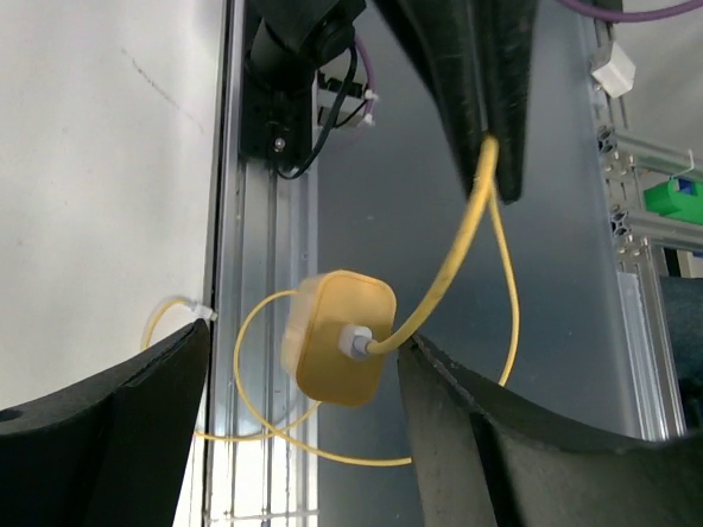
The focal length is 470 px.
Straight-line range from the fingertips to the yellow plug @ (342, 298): 1.8 cm.
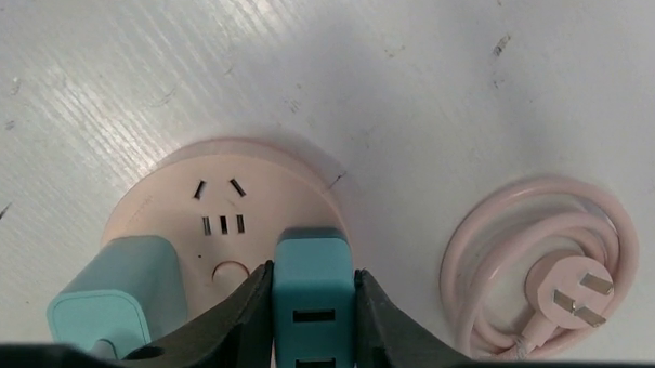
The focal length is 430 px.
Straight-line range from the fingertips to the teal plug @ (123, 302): 6.3 cm.
